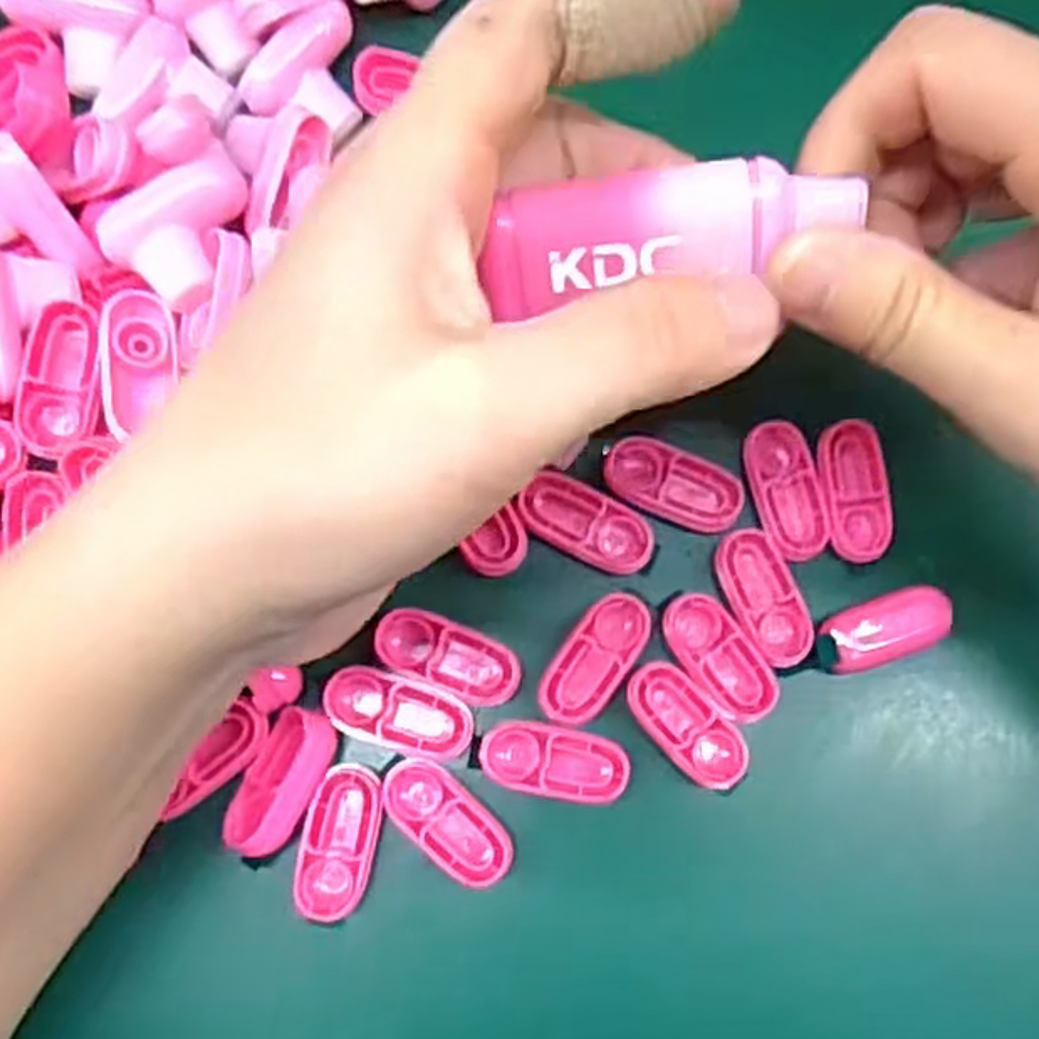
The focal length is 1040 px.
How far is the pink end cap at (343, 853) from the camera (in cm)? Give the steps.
Endpoints: (356, 763), (320, 924)
True size ≈ 3.7 cm
Size in pixels = √((356 - 320)² + (924 - 763)²) = 165 px
Depth = focal length · true size / size in pixels = 1040 · 3.7 / 165 = 23.3 cm
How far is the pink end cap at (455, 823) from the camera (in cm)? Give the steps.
Endpoints: (391, 767), (503, 879)
True size ≈ 3.6 cm
Size in pixels = √((503 - 391)² + (879 - 767)²) = 158 px
Depth = focal length · true size / size in pixels = 1040 · 3.6 / 158 = 23.7 cm
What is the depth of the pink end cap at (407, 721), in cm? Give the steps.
Endpoints: (323, 691), (472, 737)
True size ≈ 3.5 cm
Size in pixels = √((472 - 323)² + (737 - 691)²) = 156 px
Depth = focal length · true size / size in pixels = 1040 · 3.5 / 156 = 23.3 cm
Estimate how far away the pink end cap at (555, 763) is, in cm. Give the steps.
Endpoints: (479, 747), (630, 778)
True size ≈ 3.6 cm
Size in pixels = √((630 - 479)² + (778 - 747)²) = 154 px
Depth = focal length · true size / size in pixels = 1040 · 3.6 / 154 = 24.3 cm
